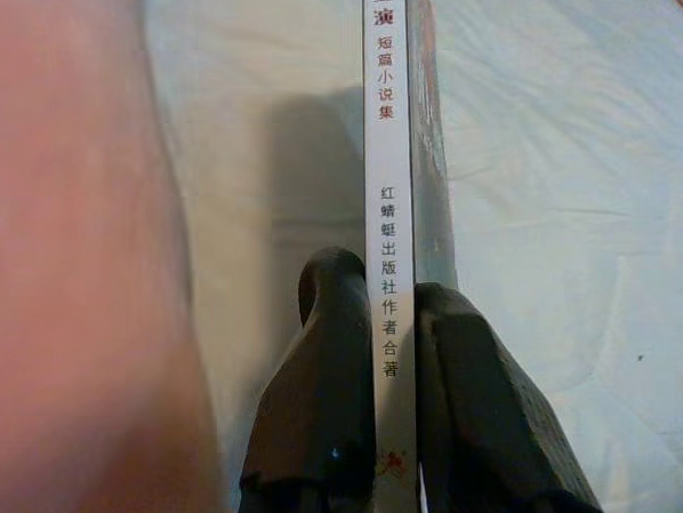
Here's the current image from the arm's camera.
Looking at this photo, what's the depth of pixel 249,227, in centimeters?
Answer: 21.8 cm from the camera.
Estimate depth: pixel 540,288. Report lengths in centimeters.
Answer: 25.1 cm.
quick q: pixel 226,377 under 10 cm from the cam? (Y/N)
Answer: N
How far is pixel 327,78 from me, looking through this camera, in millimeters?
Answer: 290 mm or so.
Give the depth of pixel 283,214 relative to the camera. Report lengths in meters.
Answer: Close to 0.227 m.
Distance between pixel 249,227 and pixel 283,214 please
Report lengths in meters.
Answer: Looks like 0.019 m.
